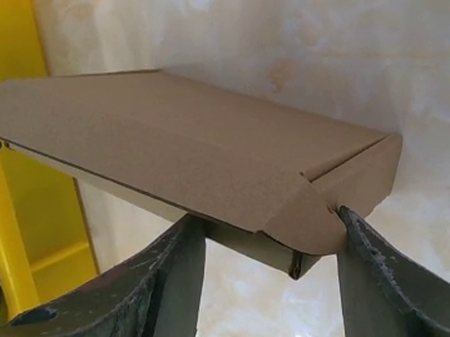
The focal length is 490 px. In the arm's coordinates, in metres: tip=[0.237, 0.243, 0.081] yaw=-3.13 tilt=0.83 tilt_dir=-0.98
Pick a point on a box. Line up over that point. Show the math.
Box: pixel (172, 143)
Going straight down, the gripper lands at: (272, 219)
Gap right in the image ≈ -0.023 m
Gap up in the image ≈ 0.023 m
Image right, in the arm's axes = (cos(yaw), sin(yaw)) = (cos(-3.13), sin(-3.13)) = (-1.000, -0.012)
Image up, in the arm's axes = (-sin(yaw), cos(yaw)) = (0.012, -1.000)
Move = gap right × image right + gap up × image up = -0.023 × (-1.000, -0.012) + 0.023 × (0.012, -1.000) = (0.023, -0.023) m
Goal = tip + move = (0.237, 0.243) + (0.023, -0.023) = (0.260, 0.220) m
Length of the move = √(0.023² + (-0.023)²) = 0.033 m
Lined up already (within 0.02 m)? 0.033 ≥ 0.02, so no
